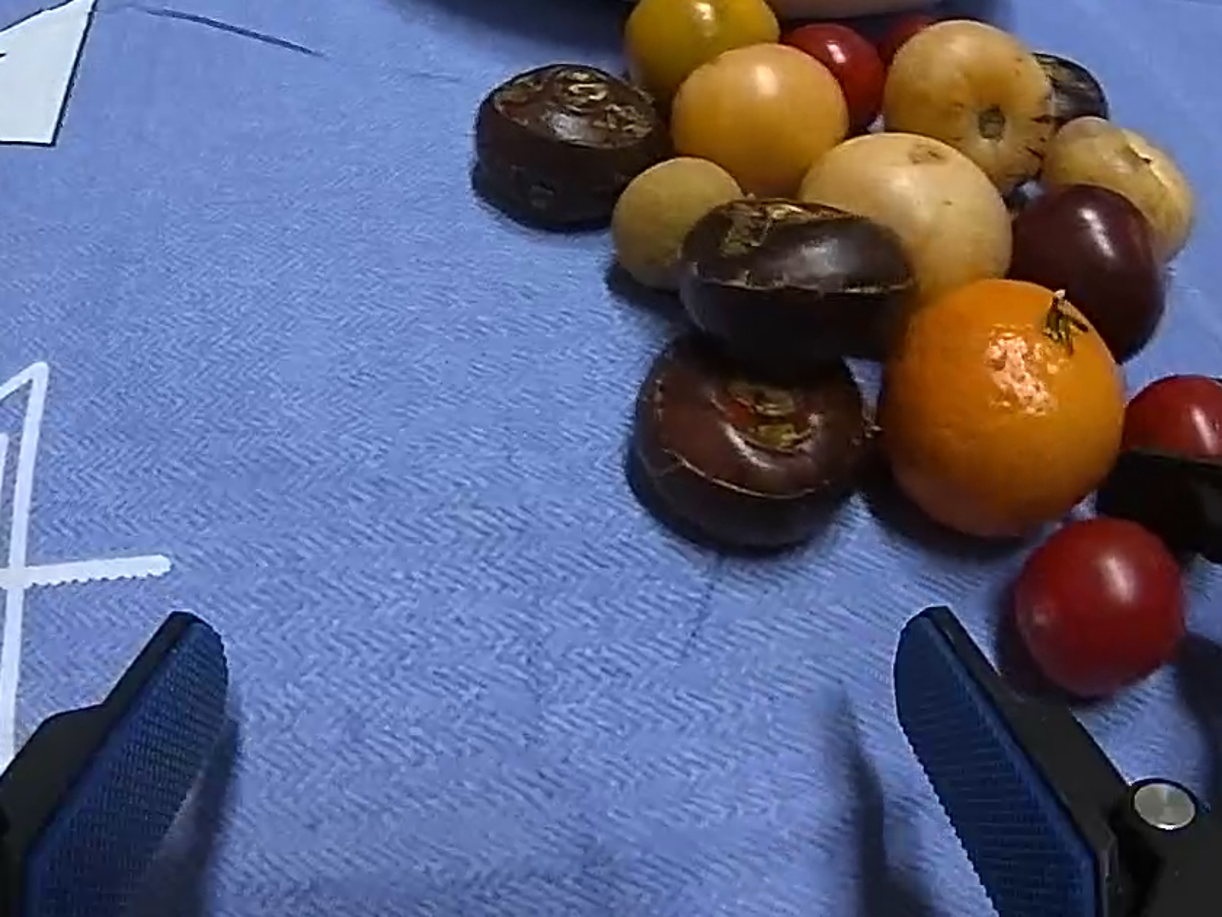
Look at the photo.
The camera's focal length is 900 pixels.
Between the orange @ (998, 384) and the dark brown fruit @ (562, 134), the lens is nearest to the orange.
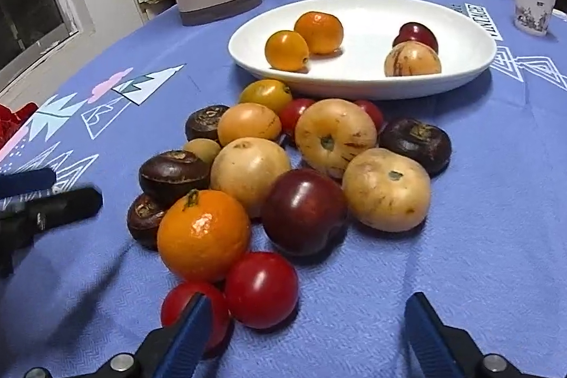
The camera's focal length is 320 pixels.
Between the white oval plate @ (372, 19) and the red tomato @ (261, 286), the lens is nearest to the red tomato.
